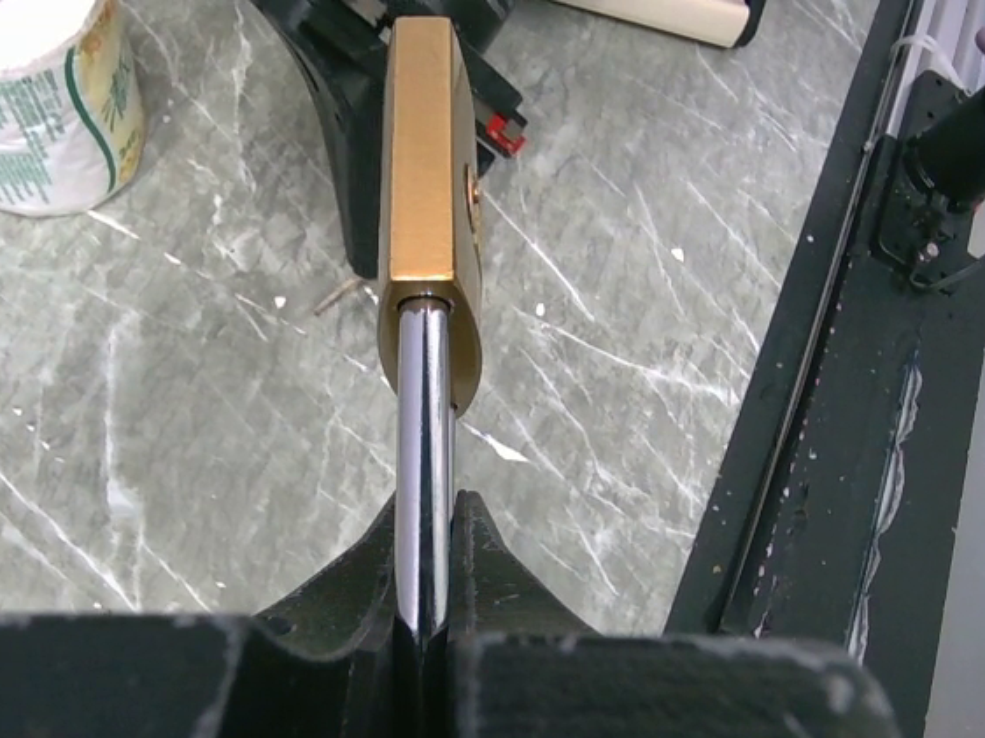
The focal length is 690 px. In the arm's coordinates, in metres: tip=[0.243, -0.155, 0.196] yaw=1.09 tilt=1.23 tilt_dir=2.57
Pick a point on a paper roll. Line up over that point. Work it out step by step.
Paper roll: at (28, 109)
Going straight down, the gripper lands at: (369, 592)
Offset right in the image ≈ -0.154 m
Offset up in the image ≈ 0.176 m
Image right, in the arm's axes = (cos(yaw), sin(yaw)) = (cos(1.09), sin(1.09)) = (0.462, 0.887)
Image up, in the arm's axes = (-sin(yaw), cos(yaw)) = (-0.887, 0.462)
Move = offset right · image right + offset up · image up = -0.154 · (0.462, 0.887) + 0.176 · (-0.887, 0.462) = (-0.227, -0.055) m
Target = tip + move = (0.243, -0.155) + (-0.227, -0.055) = (0.016, -0.210) m
Distance to move = √((-0.227)² + (-0.055)²) = 0.234 m
Already lined up (within 0.02 m)? 0.234 ≥ 0.02, so no
